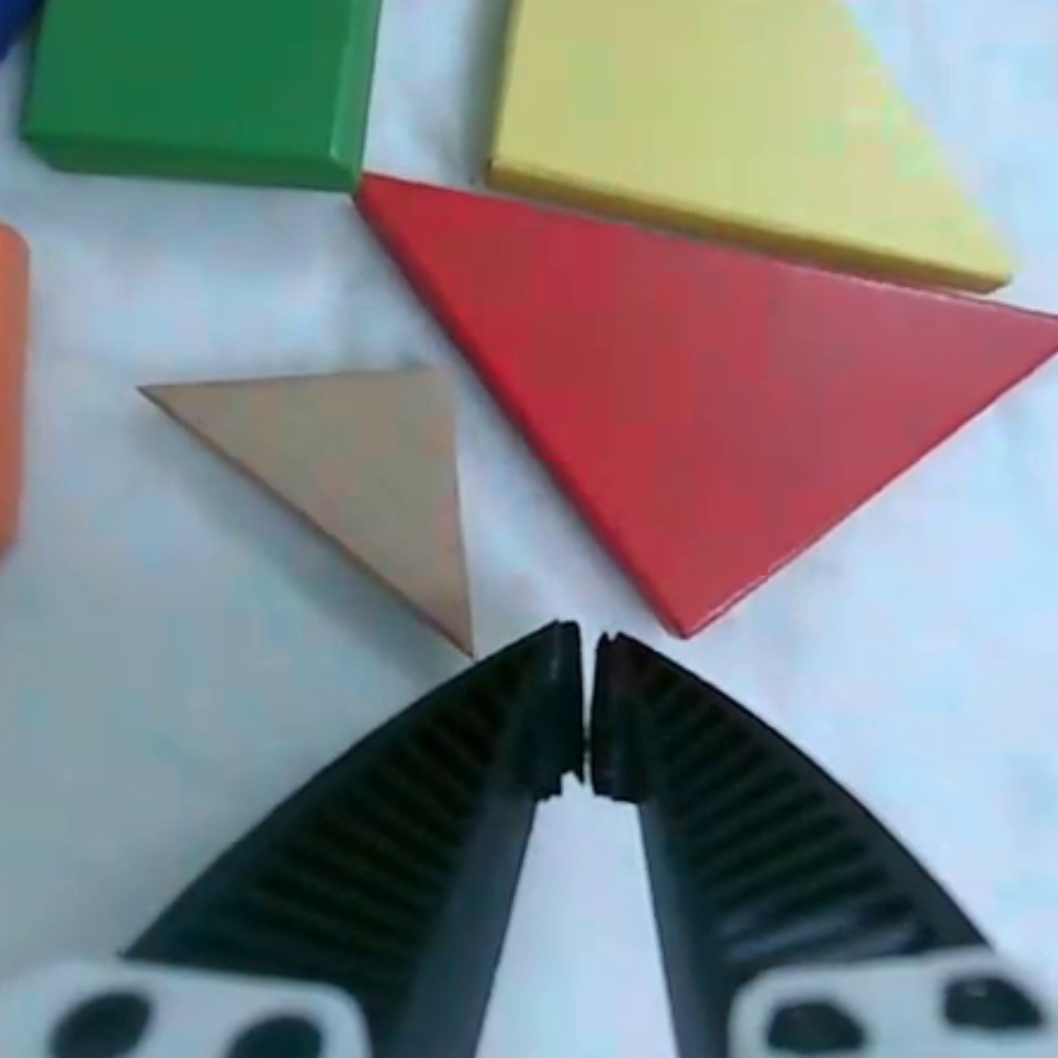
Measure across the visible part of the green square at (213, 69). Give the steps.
True size ≈ 3.8 cm
Endpoints: (33, 56), (372, 81)
Apparent size = √((372 - 33)² + (81 - 56)²) = 340 px
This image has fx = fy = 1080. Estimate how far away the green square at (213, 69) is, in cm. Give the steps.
Distance from the camera = focal length × true size / apparent size = 1080 × 3.8 / 340 = 12.1 cm
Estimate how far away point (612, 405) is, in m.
0.137
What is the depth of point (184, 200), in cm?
13.4
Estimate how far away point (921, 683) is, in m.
0.144
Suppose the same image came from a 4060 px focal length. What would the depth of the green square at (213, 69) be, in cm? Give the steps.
Distance from the camera = focal length × true size / apparent size = 4060 × 3.8 / 340 = 45.4 cm
